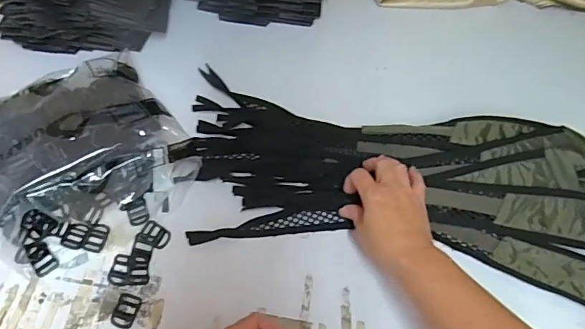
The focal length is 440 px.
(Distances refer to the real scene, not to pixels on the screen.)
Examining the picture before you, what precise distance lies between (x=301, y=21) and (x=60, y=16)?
403 mm

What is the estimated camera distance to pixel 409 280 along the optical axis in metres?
0.465

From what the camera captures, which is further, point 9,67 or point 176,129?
point 9,67

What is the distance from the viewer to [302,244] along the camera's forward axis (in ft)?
1.851

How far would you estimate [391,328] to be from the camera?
20.59 inches

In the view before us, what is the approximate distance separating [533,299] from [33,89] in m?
0.680

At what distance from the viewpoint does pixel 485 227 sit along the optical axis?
1.904 ft

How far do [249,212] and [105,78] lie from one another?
293mm

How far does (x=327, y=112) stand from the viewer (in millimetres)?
689

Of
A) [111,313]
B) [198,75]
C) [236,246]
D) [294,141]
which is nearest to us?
[111,313]

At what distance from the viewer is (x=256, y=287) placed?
0.533 metres

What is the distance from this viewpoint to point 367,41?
2.629 ft

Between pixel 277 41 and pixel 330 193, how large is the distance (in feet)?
1.032

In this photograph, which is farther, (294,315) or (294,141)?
(294,141)

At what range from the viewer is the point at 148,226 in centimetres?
54.9

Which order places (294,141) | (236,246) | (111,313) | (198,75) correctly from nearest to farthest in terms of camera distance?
(111,313) < (236,246) < (294,141) < (198,75)

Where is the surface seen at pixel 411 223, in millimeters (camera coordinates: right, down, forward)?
(124, 61, 492)

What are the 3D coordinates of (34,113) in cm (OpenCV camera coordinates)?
(-34.7, -6.8, 56.2)

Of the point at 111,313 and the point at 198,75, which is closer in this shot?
the point at 111,313

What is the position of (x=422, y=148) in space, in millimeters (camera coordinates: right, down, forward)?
(173, -23, 619)

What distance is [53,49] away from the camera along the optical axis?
70.1 centimetres

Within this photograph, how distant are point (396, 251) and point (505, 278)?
178mm

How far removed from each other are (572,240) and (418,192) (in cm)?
20.6
